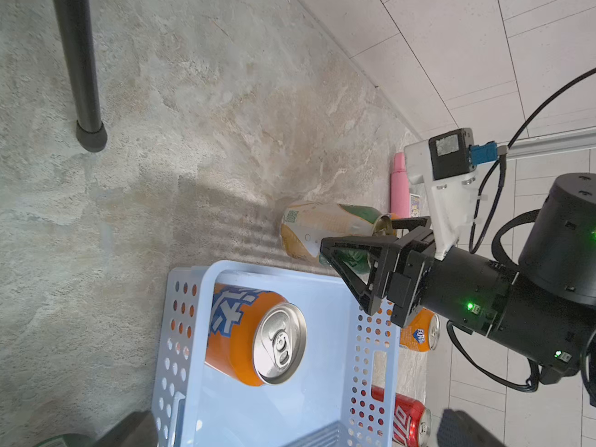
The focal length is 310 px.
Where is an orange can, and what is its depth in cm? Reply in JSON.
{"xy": [255, 350], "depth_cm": 20.2}
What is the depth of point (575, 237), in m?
0.184
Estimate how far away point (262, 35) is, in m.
0.346
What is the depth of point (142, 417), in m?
0.088
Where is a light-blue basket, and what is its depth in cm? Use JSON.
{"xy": [292, 444], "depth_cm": 39.7}
